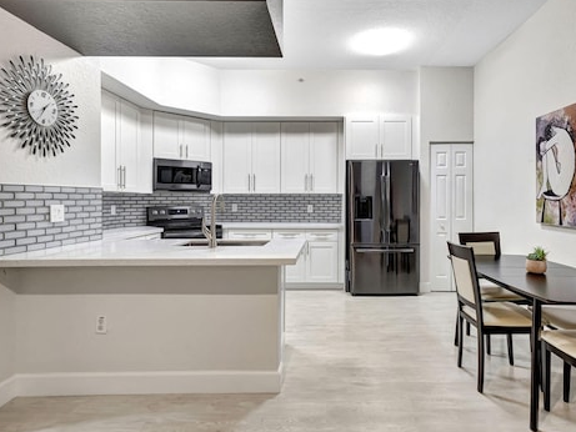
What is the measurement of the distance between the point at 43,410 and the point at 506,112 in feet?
14.6

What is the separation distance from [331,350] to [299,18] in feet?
9.52

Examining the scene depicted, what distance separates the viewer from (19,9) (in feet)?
7.78

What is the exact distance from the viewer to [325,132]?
18.4ft

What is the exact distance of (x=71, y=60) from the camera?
9.86 ft

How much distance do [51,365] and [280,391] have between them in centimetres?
137

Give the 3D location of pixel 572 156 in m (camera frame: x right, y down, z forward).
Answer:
(2.09, -0.44, 2.91)

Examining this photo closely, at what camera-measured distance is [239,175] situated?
5.69 m

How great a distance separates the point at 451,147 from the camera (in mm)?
5080

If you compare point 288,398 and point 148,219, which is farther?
point 148,219

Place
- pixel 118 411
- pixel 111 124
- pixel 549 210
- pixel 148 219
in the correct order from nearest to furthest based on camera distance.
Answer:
1. pixel 118 411
2. pixel 549 210
3. pixel 111 124
4. pixel 148 219

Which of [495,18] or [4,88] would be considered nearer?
[4,88]

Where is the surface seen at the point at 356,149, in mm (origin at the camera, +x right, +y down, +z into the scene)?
(889, -856, 5314)

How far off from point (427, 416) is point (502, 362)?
106cm

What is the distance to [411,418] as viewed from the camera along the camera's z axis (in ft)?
7.28

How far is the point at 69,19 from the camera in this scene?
245 cm

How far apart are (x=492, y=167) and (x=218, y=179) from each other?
3.41 metres

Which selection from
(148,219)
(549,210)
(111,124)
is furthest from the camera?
(148,219)

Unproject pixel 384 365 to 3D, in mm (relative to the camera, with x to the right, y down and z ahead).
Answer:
(687, 1058, 2949)

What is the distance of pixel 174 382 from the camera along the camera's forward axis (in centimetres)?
262

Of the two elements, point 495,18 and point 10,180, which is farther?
point 495,18

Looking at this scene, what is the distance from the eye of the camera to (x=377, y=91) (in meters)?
5.30

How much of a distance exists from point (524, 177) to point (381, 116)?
2069 millimetres
